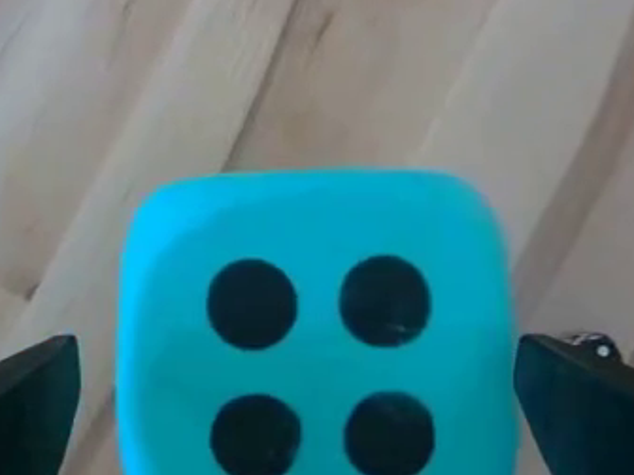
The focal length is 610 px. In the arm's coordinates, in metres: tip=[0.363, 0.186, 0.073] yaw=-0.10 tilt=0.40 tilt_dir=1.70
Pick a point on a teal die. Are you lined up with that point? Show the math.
Teal die: at (317, 342)
Where the gripper would land: (301, 352)
Error right in the picture ≈ 0.003 m
Error up in the picture ≈ 0.002 m
Picture right, in the arm's axes = (cos(yaw), sin(yaw)) = (cos(-0.10), sin(-0.10)) = (0.995, -0.100)
Picture up, in the arm's axes = (-sin(yaw), cos(yaw)) = (0.100, 0.995)
Move = error right · picture right + error up · picture up = 0.003 · (0.995, -0.100) + 0.002 · (0.100, 0.995) = (0.003, 0.002) m
New position = tip + move = (0.363, 0.186) + (0.003, 0.002) = (0.366, 0.188) m
Length of the move = √(0.003² + 0.002²) = 0.004 m
Lined up (within 0.02 m)? 0.004 < 0.02, so yes
